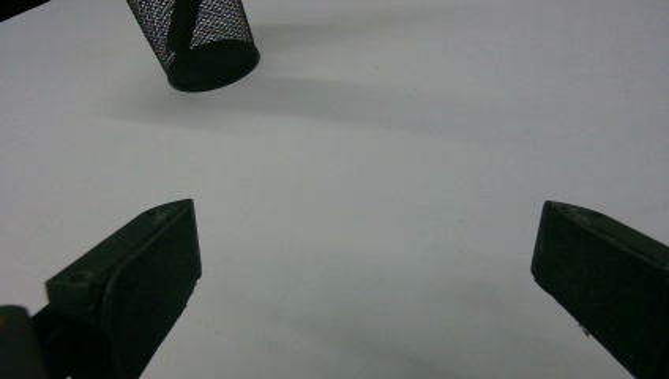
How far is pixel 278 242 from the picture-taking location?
0.548 ft

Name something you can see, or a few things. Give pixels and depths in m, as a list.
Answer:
- cup (198, 40): 0.253 m

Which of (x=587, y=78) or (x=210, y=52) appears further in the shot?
(x=210, y=52)

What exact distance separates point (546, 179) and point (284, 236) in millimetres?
133

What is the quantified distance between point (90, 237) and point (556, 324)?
22.3 centimetres

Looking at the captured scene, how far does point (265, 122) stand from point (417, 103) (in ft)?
0.34

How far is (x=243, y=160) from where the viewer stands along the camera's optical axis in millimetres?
213

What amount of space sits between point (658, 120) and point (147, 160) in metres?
0.30

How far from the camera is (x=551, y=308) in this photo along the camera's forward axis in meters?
0.13

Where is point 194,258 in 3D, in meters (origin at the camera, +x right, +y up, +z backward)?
(-0.034, -0.017, -0.083)

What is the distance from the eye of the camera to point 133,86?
11.99 inches

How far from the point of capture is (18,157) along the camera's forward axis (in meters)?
0.25

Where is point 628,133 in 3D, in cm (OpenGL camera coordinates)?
(15.9, 3.0, -18.4)

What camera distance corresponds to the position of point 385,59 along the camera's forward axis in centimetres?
27.3

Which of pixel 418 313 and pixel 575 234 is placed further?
pixel 418 313

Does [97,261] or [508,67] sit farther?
[508,67]

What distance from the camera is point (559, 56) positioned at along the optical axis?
24.4 centimetres

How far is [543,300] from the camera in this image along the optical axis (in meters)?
0.13
